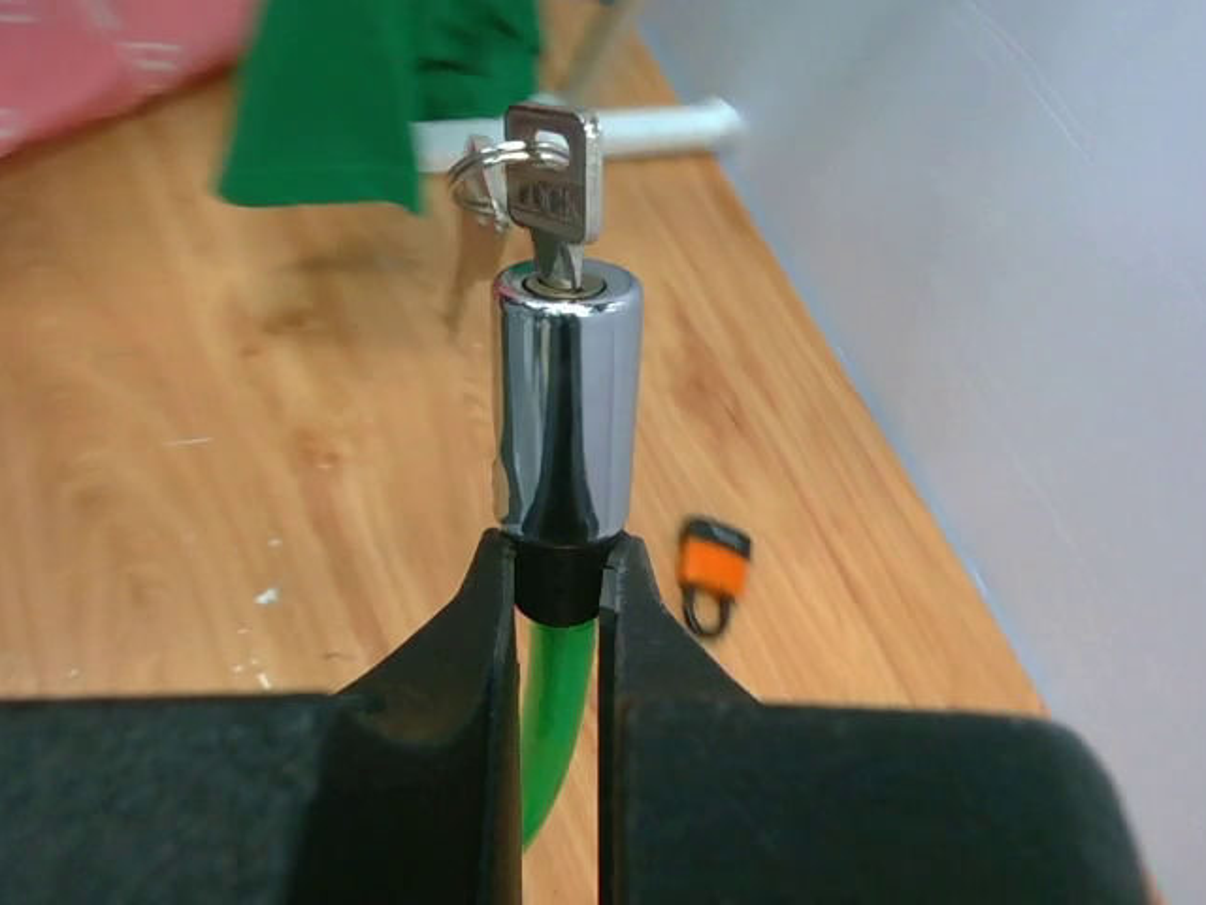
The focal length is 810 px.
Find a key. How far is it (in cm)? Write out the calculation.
Location: (556, 193)
Endpoints: (554, 106), (554, 291)
Span in the image = 291 - 106 = 185 px
True span ≈ 2.3 cm
Depth = focal length · true span / span in the image = 810 · 2.3 / 185 = 10.1 cm
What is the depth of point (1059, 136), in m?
0.512
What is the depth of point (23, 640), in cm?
34.9
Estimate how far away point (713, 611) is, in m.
0.503
